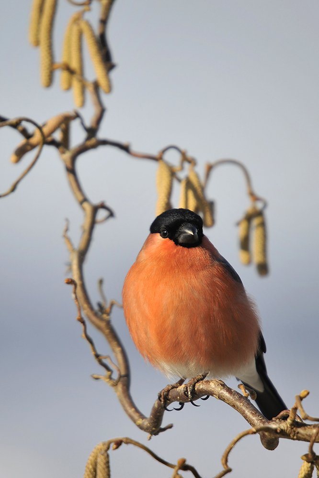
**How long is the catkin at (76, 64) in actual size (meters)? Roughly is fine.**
0.05 m

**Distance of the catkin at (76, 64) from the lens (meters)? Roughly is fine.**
0.39 m

